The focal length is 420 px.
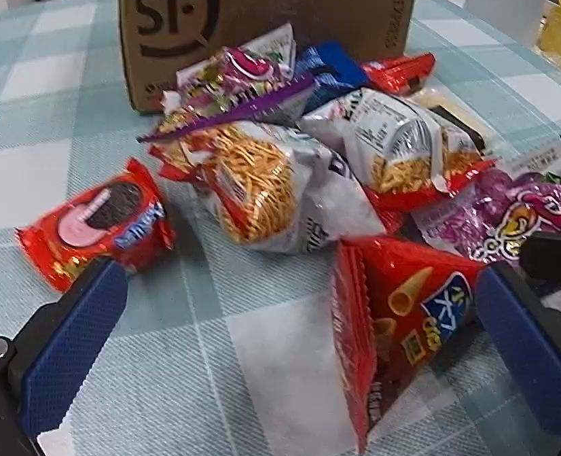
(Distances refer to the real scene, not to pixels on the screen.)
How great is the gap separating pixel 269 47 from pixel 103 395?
264mm

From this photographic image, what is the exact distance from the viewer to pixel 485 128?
1.170 ft

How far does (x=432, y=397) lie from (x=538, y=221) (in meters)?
0.117

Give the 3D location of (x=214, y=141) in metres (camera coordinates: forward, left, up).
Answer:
(0.250, 0.040, 0.052)

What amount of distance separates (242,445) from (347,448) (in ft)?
0.160

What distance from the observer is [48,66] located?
0.406m

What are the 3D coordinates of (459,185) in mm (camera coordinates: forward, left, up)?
(248, -113, 24)

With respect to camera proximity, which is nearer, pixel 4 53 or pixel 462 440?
pixel 462 440

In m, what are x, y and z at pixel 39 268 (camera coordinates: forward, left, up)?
(0.220, 0.142, -0.031)

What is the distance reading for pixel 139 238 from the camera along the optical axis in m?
0.224

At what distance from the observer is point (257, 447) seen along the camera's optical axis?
0.594 ft

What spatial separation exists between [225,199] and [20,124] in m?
0.245

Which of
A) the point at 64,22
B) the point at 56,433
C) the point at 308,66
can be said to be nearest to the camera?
the point at 56,433

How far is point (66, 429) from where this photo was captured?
0.575ft

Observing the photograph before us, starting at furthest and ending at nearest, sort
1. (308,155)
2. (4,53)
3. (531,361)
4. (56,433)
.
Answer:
(4,53), (308,155), (56,433), (531,361)

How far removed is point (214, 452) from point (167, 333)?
0.071 metres

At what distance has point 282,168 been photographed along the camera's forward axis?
0.753 ft

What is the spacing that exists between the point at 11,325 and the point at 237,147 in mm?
177

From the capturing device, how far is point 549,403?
0.069 m

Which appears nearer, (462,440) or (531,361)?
(531,361)

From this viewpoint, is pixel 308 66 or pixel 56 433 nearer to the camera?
pixel 56 433

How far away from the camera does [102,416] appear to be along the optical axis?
0.183m

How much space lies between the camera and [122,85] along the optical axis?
382 mm
